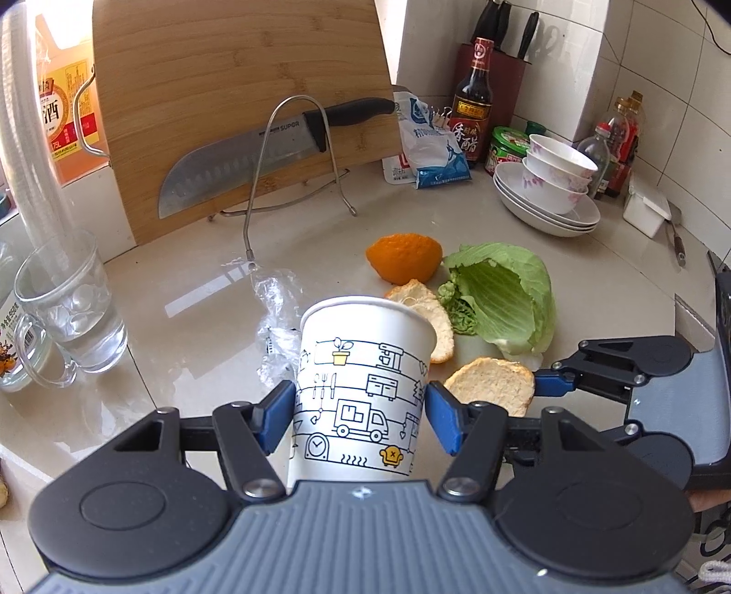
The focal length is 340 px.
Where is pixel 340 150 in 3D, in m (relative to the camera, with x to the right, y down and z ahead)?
(-0.025, -0.180, 0.362)

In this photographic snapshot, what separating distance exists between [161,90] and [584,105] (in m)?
0.665

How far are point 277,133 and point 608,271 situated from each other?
1.531 feet

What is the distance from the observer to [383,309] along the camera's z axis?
14.1 cm

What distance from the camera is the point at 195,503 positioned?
0.052 meters

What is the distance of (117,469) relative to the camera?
0.055 m

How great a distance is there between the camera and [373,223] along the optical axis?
39.8 cm

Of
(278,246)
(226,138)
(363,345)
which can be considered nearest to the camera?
(363,345)

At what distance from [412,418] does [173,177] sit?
26.6 centimetres

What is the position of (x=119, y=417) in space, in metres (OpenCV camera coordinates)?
(-0.182, 0.082, 0.199)

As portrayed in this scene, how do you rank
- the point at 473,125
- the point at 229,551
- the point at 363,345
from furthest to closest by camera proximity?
the point at 473,125 > the point at 363,345 > the point at 229,551

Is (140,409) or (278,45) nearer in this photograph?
(140,409)

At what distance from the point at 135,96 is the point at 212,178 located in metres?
0.111

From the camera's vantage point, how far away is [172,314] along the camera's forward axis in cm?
27.2

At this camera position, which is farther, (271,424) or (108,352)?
(108,352)

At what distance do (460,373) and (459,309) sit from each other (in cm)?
9.0

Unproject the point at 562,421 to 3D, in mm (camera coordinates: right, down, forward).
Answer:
(58, 33, 82)

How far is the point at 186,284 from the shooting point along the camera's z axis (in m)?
0.299

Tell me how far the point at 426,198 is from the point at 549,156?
18.6 centimetres

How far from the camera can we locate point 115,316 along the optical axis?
22.6 cm

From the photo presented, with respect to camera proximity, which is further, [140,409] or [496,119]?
[496,119]

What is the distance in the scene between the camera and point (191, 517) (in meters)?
0.049

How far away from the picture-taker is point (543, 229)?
1.370 feet
